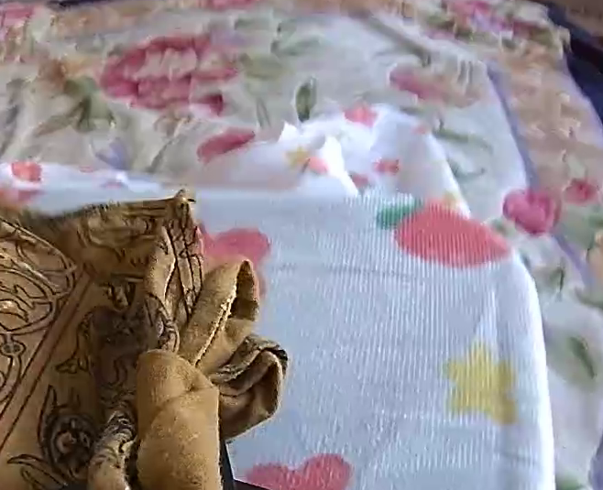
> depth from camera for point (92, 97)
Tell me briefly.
Point (92, 97) lies at roughly 83.7 cm from the camera.
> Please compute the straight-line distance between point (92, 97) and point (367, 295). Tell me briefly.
The real-world distance between point (92, 97) and point (367, 295) is approximately 78.0 cm.
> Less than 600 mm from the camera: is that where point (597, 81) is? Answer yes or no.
no
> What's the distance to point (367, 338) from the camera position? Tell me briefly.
Relative to the camera, point (367, 338) sits at a depth of 17.3 cm.
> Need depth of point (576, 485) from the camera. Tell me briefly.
Looking through the camera, point (576, 485) is about 38.0 cm away.
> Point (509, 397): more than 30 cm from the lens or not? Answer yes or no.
no
